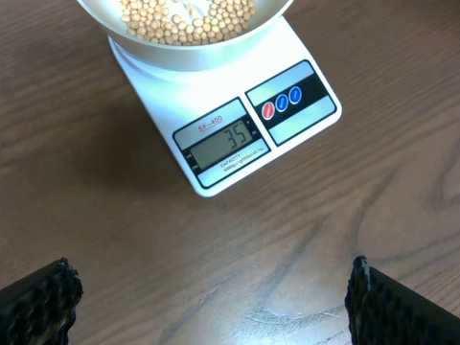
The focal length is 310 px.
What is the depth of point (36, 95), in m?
0.29
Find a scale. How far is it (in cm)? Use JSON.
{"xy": [236, 111], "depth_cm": 27.1}
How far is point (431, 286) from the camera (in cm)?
27.2
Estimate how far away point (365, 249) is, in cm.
27.5
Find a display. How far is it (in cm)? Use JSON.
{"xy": [234, 137], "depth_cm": 26.9}
